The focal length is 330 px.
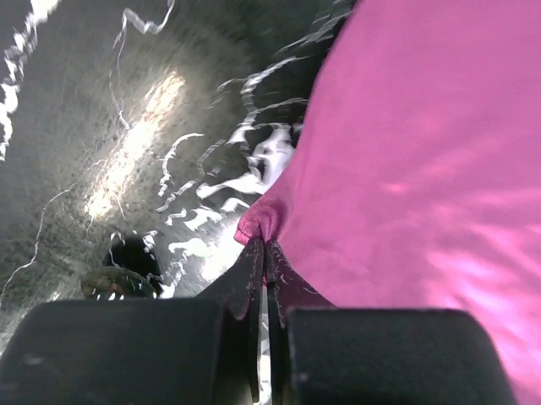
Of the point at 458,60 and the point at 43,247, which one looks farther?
the point at 43,247

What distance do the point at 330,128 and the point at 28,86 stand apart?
0.478 feet

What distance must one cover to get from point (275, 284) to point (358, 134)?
104 millimetres

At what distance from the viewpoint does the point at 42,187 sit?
170mm

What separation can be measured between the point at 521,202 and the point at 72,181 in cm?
24.3

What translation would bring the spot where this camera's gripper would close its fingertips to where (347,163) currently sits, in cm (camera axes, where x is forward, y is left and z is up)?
(2.1, -4.1, 4.1)

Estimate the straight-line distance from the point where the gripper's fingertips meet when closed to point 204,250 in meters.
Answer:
0.055

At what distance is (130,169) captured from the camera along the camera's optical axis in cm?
17.0

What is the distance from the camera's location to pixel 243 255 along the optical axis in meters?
0.123

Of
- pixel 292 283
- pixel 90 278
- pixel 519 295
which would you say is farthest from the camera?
pixel 519 295

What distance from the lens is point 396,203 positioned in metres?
0.178

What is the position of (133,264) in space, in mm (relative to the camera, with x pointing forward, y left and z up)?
(189, 80, -34)

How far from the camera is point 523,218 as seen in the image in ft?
0.605

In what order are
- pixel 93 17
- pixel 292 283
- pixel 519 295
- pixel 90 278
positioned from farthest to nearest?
pixel 519 295 > pixel 90 278 > pixel 93 17 > pixel 292 283

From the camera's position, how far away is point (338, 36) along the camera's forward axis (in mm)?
156

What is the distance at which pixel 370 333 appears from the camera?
0.033m

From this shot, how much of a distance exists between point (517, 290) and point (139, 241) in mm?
228

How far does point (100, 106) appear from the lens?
0.521 ft

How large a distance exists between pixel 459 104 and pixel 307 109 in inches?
3.05

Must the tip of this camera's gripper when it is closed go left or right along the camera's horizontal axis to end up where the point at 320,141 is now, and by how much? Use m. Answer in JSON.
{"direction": "right", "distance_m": 0.027}

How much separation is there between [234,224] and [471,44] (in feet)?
0.489

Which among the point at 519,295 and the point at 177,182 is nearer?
the point at 177,182

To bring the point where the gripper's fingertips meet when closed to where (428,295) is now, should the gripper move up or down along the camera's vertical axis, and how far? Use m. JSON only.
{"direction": "down", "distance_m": 0.035}

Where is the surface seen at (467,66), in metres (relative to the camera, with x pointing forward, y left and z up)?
(0.160, -0.096, 0.069)

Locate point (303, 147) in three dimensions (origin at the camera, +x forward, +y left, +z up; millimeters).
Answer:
(168, -16, 30)

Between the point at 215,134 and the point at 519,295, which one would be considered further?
the point at 519,295

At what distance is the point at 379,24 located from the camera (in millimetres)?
152
